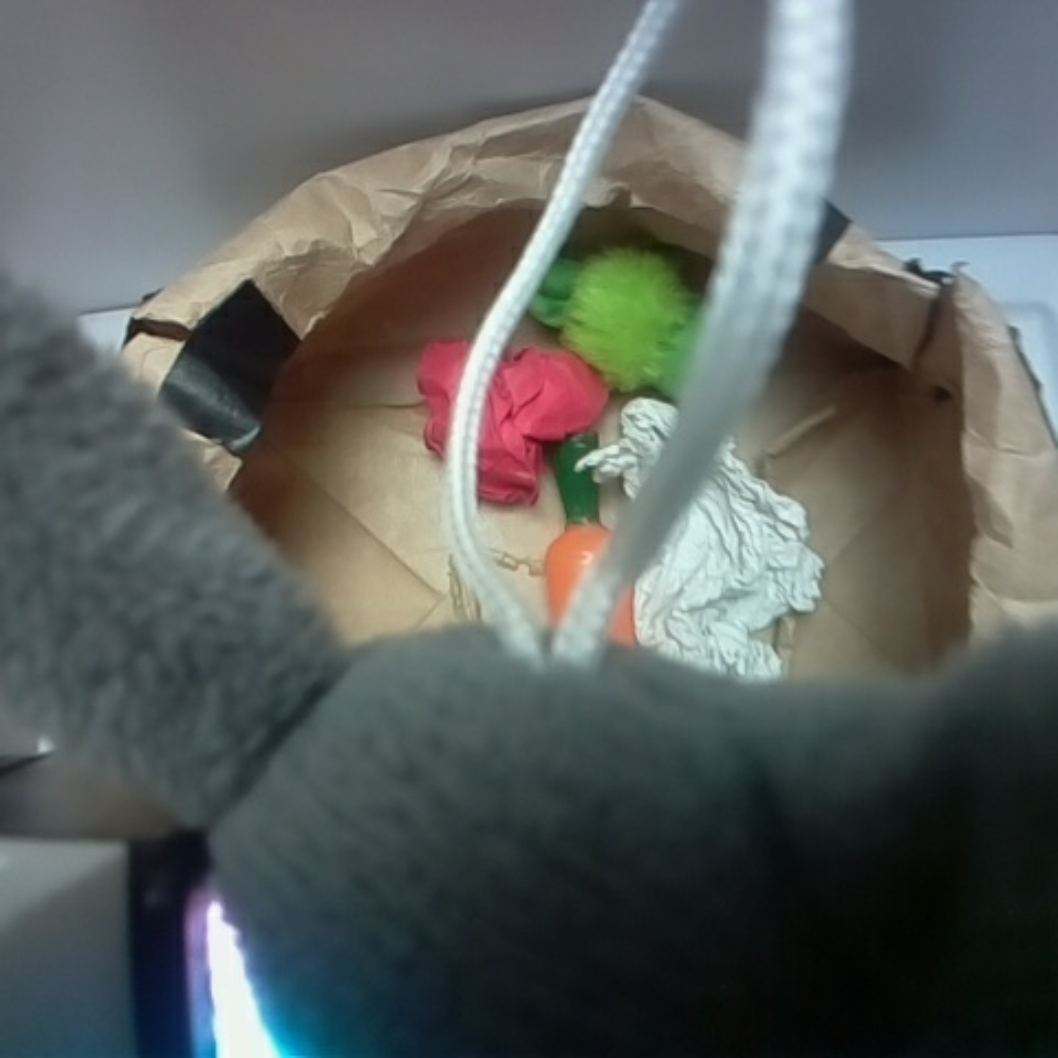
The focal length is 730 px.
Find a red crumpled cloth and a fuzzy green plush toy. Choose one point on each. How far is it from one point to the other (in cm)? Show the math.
Red crumpled cloth: at (514, 417), depth ≈ 23.0 cm
Fuzzy green plush toy: at (629, 311), depth ≈ 23.8 cm
Gap across the image ≈ 5.3 cm
Depth gap = 23.8 - 23.0 = 0.8 cm
Distance = √(gap across the image² + depth gap²) = √(5.3² + 0.8²) = 5.4 cm
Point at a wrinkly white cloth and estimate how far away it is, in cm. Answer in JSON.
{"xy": [721, 552], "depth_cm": 24.2}
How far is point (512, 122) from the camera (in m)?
0.18
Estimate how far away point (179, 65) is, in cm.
16.4
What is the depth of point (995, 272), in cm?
24.6
